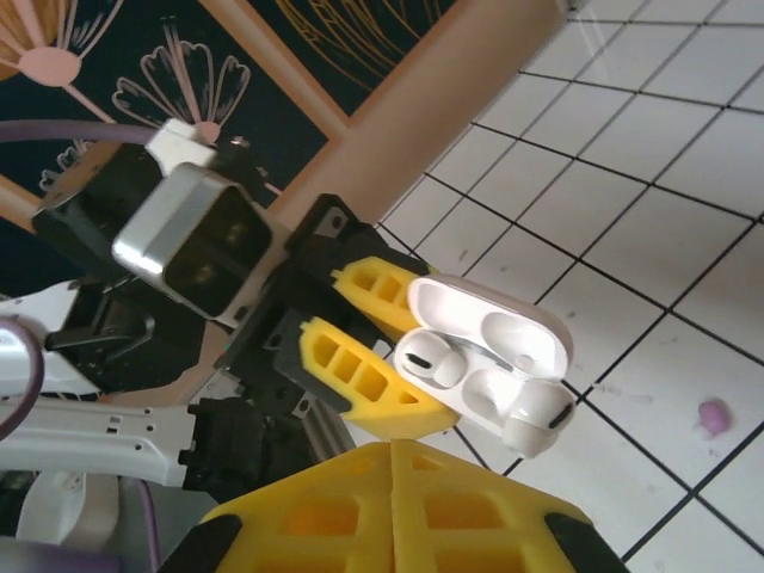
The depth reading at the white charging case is 14.0 centimeters.
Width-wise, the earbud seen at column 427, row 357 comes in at 1.5 centimeters.
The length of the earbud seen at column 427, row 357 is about 2.2 centimeters.
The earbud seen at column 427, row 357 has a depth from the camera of 15.6 centimeters.
